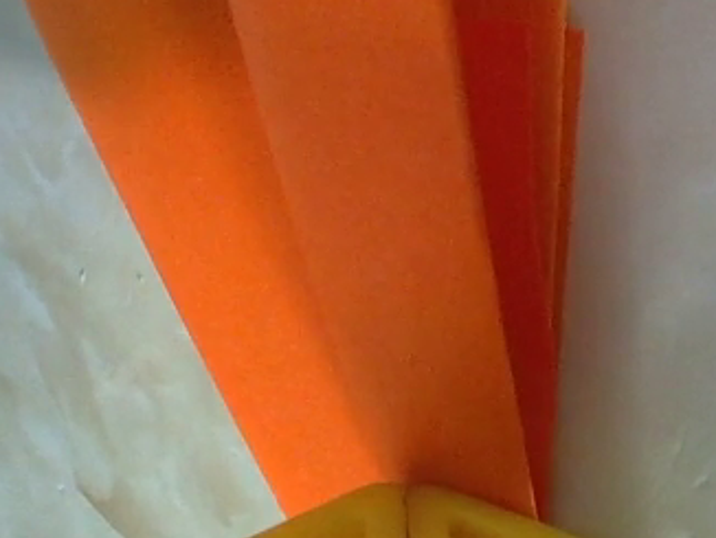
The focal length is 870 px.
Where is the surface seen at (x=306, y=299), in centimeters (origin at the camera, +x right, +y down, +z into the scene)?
(-0.6, 0.3, 10.1)

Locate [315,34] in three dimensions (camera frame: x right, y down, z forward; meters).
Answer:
(-0.004, -0.024, 0.088)

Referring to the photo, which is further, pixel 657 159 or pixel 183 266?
pixel 183 266

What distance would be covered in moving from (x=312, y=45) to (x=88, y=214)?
63 mm

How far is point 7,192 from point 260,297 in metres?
0.072

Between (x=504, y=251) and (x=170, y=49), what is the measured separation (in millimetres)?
57

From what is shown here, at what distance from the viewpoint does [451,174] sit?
0.265 feet

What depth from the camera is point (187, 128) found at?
0.112m

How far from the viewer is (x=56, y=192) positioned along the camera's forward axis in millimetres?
143

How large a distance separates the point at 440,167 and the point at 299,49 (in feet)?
0.070

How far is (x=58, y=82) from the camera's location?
138 mm

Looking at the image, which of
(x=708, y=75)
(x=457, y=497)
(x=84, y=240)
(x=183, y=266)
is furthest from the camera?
(x=84, y=240)

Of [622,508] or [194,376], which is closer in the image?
[622,508]

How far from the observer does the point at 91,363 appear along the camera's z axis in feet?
0.474

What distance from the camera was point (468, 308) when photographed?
83 mm

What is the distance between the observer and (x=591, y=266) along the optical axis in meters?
0.078

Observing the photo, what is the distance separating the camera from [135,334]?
133mm

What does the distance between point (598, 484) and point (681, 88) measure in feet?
0.122

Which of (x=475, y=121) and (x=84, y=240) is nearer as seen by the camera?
(x=475, y=121)

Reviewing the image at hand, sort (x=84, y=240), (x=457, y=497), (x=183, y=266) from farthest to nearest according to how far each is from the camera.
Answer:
(x=84, y=240) → (x=183, y=266) → (x=457, y=497)

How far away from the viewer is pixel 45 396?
0.157 m

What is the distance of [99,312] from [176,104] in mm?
43

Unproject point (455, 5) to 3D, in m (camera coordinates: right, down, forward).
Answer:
(0.009, -0.024, 0.077)
